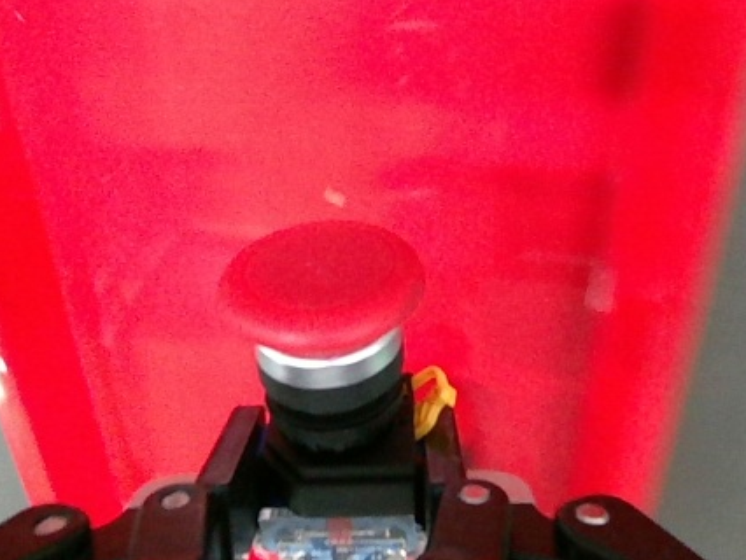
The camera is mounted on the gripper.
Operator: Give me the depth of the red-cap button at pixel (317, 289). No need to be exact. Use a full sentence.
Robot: The distance between the lens and the red-cap button at pixel (317, 289) is 0.12 m.
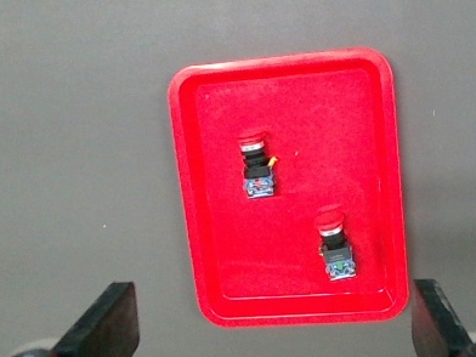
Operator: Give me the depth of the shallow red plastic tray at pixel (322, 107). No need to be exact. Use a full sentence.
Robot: The distance between the lens and the shallow red plastic tray at pixel (322, 107) is 0.57 m.
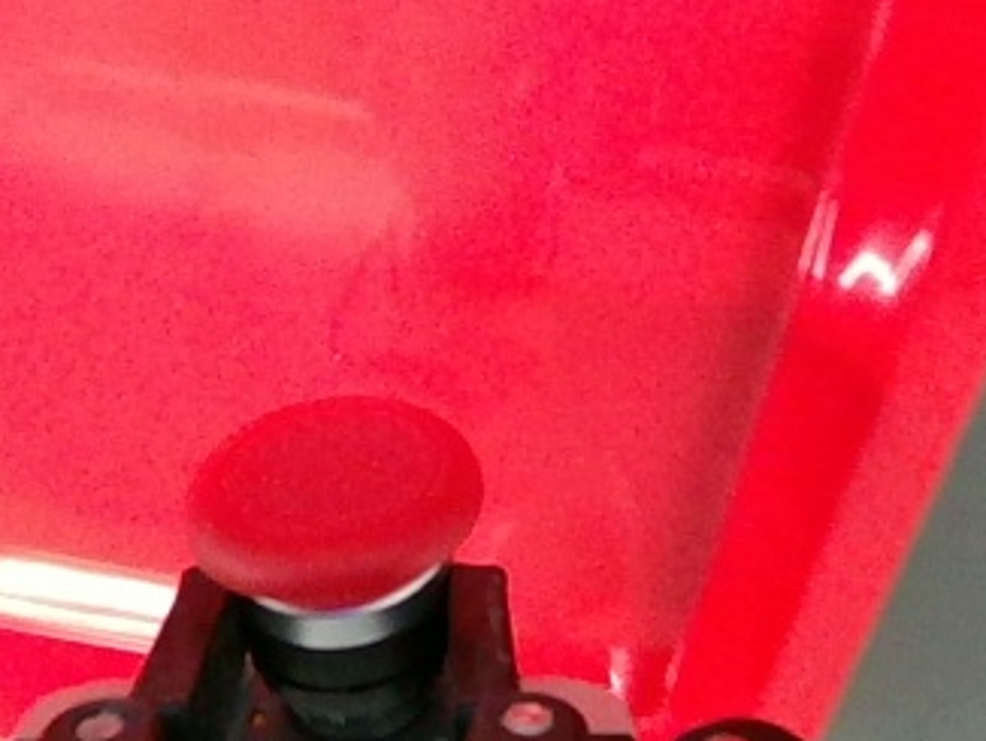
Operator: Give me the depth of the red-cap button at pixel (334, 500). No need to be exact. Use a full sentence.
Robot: The distance between the lens and the red-cap button at pixel (334, 500) is 0.14 m.
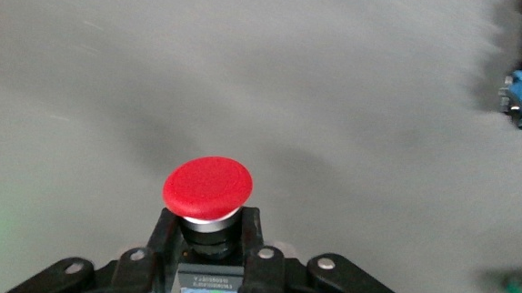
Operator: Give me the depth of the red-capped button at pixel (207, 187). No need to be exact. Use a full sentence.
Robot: The distance between the lens and the red-capped button at pixel (207, 187) is 0.14 m.
